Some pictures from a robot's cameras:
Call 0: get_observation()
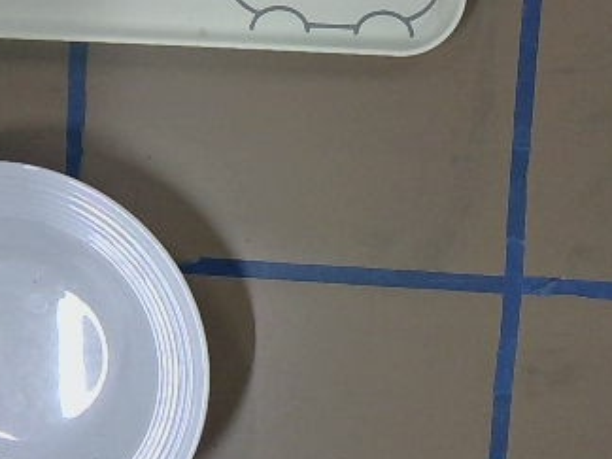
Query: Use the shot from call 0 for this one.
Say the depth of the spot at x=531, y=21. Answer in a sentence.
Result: The camera's distance to the spot at x=531, y=21 comes out to 45.4 cm.
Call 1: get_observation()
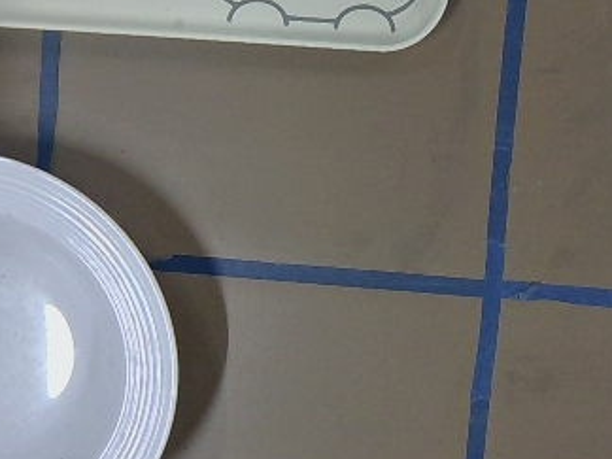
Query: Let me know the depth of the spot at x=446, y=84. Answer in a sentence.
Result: The spot at x=446, y=84 lies at roughly 45.4 cm from the camera.
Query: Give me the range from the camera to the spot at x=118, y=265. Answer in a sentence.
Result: The spot at x=118, y=265 appears at a camera distance of 46.2 cm.
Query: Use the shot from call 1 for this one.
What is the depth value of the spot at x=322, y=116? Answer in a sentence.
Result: The estimated depth of the spot at x=322, y=116 from the camera is 46.6 cm.
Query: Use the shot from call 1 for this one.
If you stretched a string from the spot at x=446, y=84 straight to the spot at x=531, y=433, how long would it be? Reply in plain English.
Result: Straight-line distance, the spot at x=446, y=84 to the spot at x=531, y=433: 19.7 cm.
